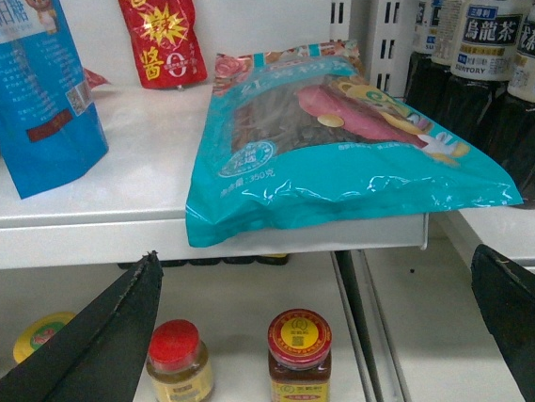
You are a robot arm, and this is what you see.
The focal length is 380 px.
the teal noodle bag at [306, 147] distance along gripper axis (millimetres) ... 159
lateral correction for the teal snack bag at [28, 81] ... left
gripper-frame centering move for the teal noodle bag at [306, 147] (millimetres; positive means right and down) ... (10, 39)
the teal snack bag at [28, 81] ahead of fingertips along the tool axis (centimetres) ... 18.5
